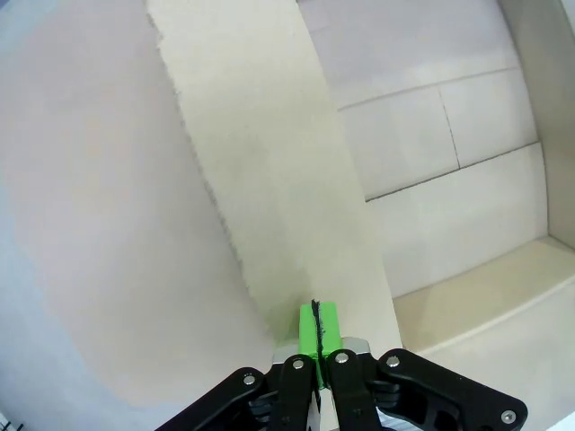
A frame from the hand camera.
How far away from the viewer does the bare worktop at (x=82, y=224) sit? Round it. 14 inches
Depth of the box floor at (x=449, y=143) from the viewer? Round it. 12 inches
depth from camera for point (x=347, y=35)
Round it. 11 inches
